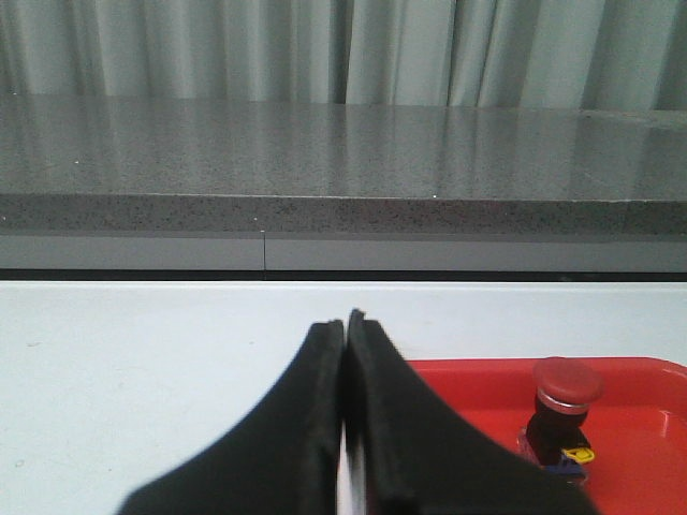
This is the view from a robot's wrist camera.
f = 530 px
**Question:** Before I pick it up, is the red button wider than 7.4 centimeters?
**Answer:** no

